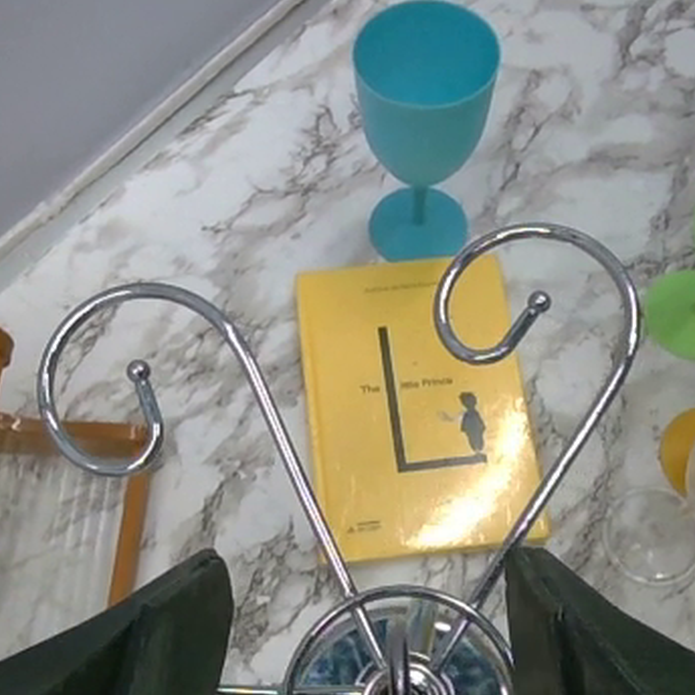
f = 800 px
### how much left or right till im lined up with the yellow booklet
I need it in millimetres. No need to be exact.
Close to 21 millimetres to the right.

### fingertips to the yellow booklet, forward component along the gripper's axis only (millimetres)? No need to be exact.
The yellow booklet is 276 millimetres ahead.

